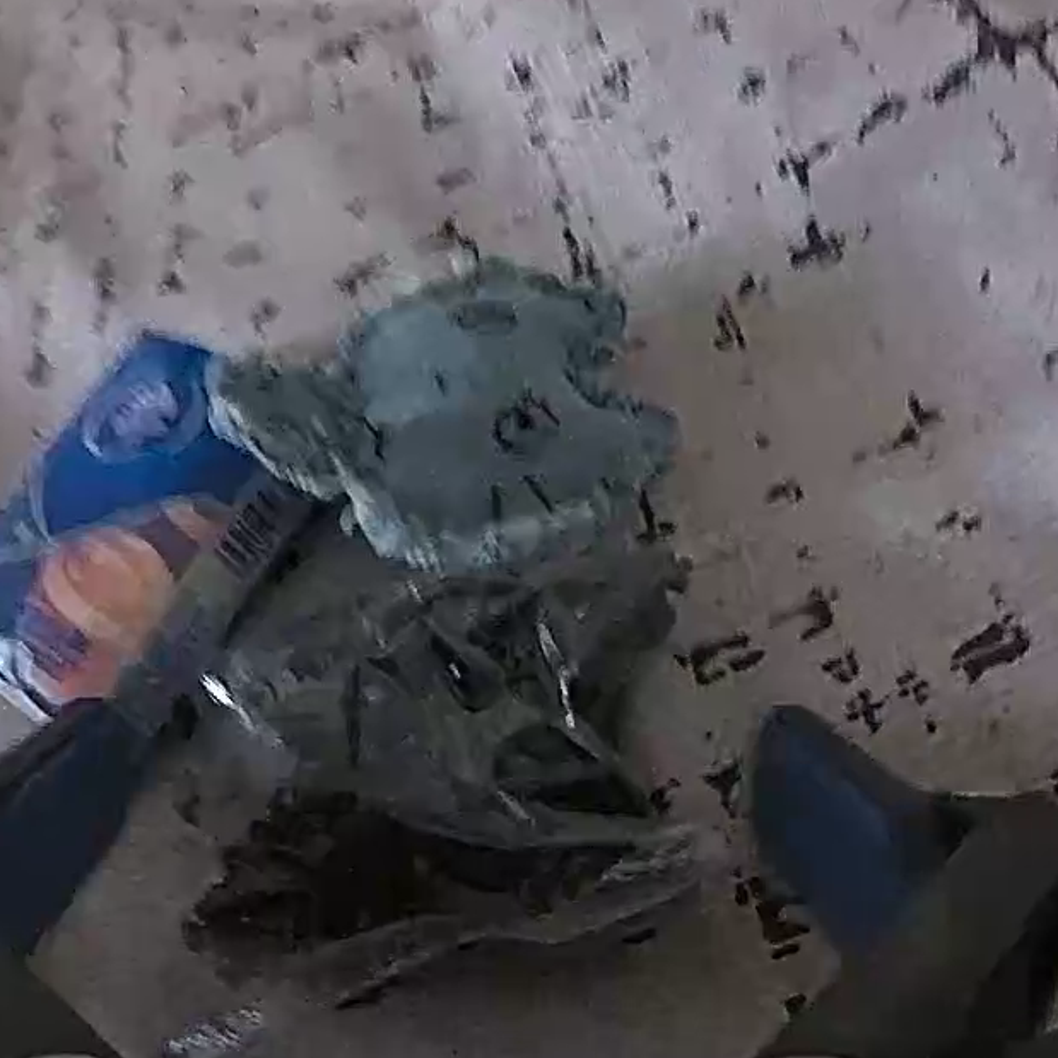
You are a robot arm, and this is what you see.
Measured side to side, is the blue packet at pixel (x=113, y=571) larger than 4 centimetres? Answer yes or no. yes
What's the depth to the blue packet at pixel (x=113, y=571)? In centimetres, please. around 20.2 centimetres
